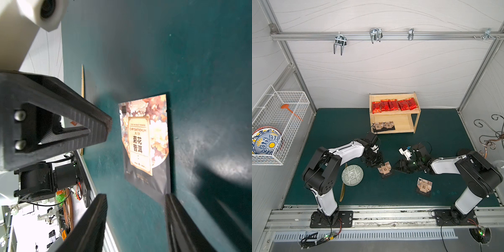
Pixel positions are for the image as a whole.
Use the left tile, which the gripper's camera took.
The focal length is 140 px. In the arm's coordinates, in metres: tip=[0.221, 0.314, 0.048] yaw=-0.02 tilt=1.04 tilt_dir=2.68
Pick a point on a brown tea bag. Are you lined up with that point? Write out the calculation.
Brown tea bag: at (143, 139)
Spot straight below the gripper: (172, 186)
Error right in the image ≈ -0.037 m
Error up in the image ≈ 0.031 m
Image right, in the arm's axes = (cos(yaw), sin(yaw)) = (cos(-0.02), sin(-0.02)) = (1.000, -0.020)
Image up, in the arm's axes = (-sin(yaw), cos(yaw)) = (0.020, 1.000)
Move = error right · image right + error up · image up = -0.037 · (1.000, -0.020) + 0.031 · (0.020, 1.000) = (-0.036, 0.032) m
Target = tip + move = (0.221, 0.314) + (-0.036, 0.032) = (0.185, 0.346) m
Distance to move = √((-0.036)² + 0.032²) = 0.048 m
Lined up (within 0.02 m)? 0.048 ≥ 0.02, so no
